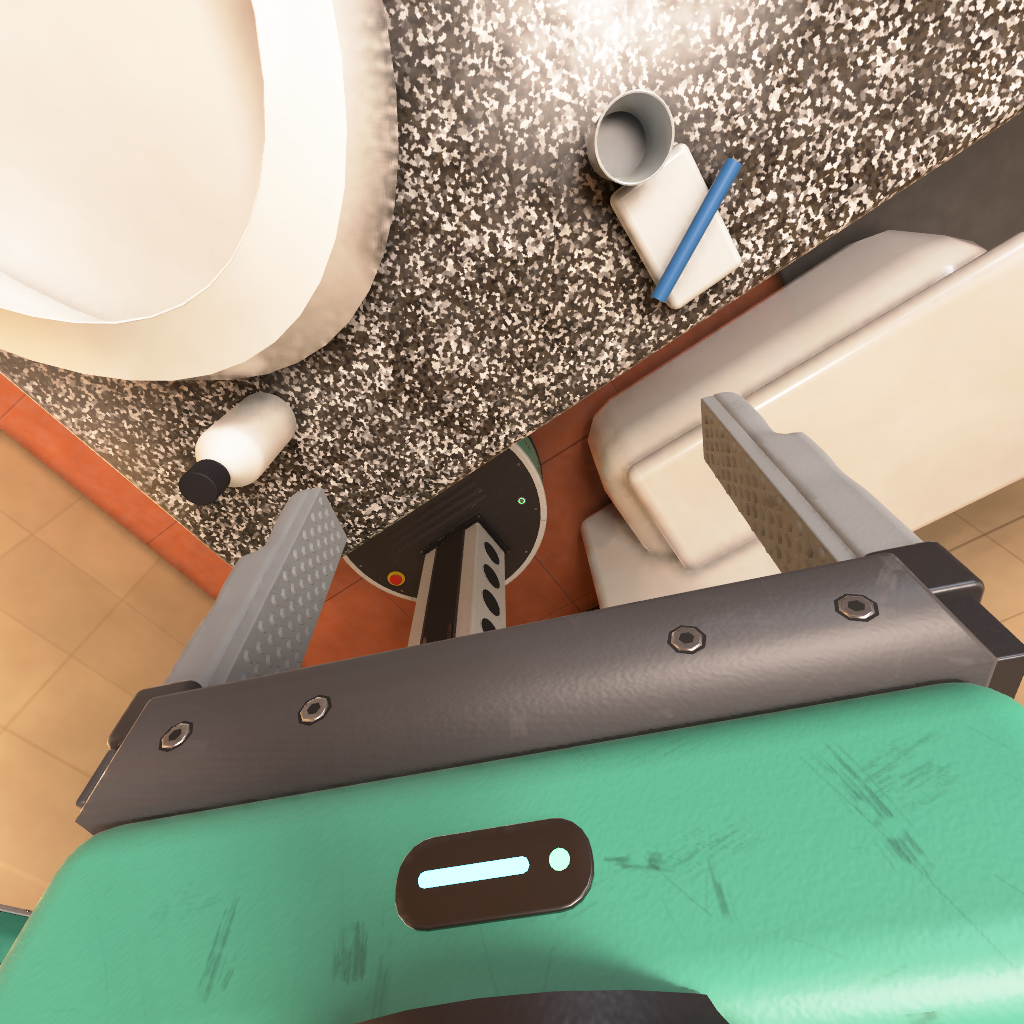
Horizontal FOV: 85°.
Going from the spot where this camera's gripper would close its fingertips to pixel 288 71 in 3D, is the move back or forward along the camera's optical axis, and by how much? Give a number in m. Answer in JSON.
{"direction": "forward", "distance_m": 0.216}

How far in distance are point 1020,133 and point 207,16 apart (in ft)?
5.452

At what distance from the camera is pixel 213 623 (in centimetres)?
11.9

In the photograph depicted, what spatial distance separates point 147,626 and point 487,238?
1613 mm

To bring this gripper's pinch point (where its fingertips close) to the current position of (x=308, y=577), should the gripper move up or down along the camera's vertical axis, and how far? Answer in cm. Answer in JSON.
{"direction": "down", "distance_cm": 2.9}

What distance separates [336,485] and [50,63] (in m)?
0.455

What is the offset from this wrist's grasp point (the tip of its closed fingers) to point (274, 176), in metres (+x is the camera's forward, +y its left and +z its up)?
(0.244, 0.175, 0.235)

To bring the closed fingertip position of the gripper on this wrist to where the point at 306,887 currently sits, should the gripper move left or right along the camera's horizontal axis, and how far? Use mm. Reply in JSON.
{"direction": "left", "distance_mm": 21}

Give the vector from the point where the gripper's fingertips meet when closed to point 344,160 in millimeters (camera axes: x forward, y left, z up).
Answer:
(254, 126, 253)

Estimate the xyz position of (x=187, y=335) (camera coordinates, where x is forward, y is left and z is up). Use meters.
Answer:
(0.468, 0.273, 0.149)

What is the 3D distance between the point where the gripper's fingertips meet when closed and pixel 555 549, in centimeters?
166.5

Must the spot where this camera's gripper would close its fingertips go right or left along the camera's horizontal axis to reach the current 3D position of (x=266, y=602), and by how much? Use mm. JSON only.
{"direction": "left", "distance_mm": 55}

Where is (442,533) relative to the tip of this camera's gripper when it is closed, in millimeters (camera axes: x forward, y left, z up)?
(1294, 182, -68)

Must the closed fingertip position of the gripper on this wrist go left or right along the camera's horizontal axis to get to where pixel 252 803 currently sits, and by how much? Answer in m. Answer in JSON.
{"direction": "left", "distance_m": 0.031}

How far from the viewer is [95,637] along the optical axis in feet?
4.883

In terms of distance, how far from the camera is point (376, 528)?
2.411 ft

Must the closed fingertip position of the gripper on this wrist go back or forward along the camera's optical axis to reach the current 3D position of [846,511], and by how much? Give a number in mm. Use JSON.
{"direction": "back", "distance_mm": 64}

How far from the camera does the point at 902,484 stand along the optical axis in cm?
117.8

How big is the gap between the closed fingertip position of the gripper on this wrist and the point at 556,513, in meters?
1.592

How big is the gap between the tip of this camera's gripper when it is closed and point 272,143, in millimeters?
383
